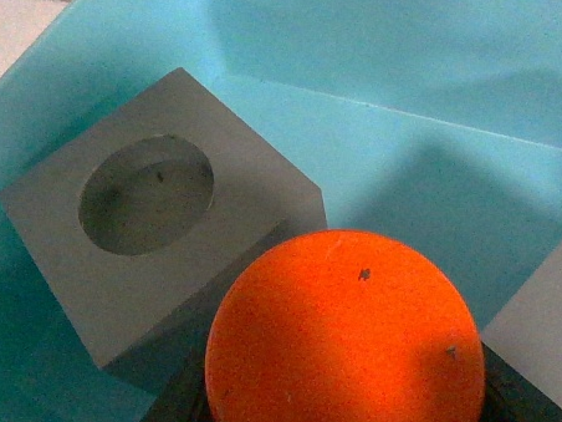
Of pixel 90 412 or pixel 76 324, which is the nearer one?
pixel 76 324

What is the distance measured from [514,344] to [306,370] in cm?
8.5

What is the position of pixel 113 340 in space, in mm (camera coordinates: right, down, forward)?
(-52, 40, 152)

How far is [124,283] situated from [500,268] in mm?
167

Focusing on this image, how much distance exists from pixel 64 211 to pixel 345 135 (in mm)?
163

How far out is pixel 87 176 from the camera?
186 millimetres

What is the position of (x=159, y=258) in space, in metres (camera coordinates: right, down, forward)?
(-0.041, 0.016, 0.166)

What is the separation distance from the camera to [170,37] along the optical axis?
0.269m

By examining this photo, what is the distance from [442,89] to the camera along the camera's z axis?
261mm

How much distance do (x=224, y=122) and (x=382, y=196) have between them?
0.104m

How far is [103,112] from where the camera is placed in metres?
0.237

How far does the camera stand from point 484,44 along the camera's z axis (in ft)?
0.756

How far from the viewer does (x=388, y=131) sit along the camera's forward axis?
11.08 inches

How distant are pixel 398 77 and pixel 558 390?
0.605 feet

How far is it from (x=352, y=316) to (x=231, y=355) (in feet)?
0.065

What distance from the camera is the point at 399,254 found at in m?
0.082

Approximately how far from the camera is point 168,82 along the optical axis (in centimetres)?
21.0

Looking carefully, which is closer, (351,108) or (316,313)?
(316,313)

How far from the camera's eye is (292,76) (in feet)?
0.989

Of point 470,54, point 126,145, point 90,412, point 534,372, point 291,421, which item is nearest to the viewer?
point 291,421

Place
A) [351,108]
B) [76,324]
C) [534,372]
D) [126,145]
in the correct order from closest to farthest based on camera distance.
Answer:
[534,372] < [76,324] < [126,145] < [351,108]

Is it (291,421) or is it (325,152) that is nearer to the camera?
(291,421)

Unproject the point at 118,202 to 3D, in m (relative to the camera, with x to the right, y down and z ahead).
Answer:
(-0.063, -0.003, 0.191)
